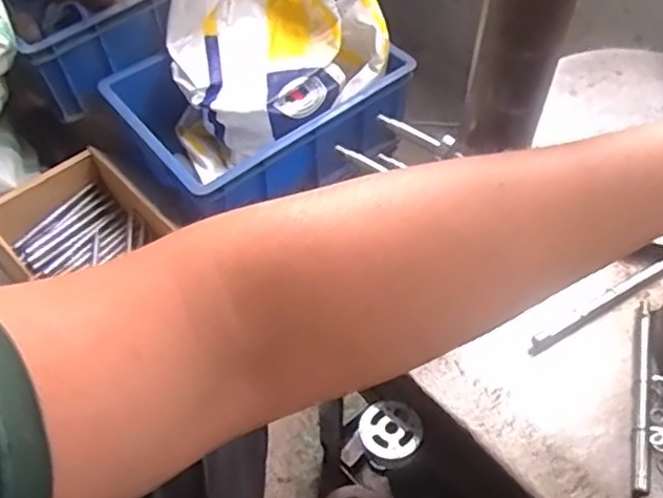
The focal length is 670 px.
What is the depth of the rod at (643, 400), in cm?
52.0
